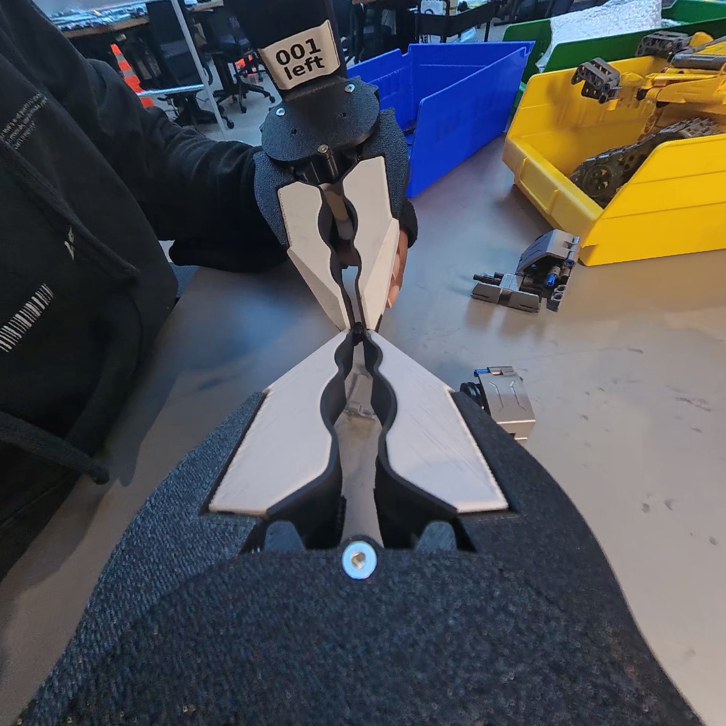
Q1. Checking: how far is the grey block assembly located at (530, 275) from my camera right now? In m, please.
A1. 0.261 m.

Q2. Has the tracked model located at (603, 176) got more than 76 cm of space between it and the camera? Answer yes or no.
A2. No.

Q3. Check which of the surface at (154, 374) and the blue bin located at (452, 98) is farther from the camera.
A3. The blue bin located at (452, 98).

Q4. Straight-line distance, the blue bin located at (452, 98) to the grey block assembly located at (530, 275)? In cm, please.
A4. 24.1 cm.

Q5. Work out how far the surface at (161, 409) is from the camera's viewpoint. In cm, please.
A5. 23.8 cm.

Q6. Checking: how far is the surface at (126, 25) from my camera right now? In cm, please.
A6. 210.5 cm.

